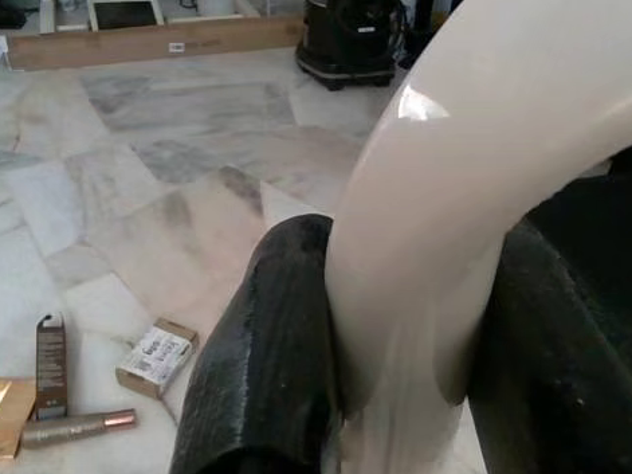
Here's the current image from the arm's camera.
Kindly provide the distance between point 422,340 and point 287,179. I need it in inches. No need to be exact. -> 52
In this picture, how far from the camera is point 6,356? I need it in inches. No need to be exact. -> 37
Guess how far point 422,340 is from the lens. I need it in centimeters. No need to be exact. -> 7
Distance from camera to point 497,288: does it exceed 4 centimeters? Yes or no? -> yes
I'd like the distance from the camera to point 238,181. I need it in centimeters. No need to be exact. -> 137
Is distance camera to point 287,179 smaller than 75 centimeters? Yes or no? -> no
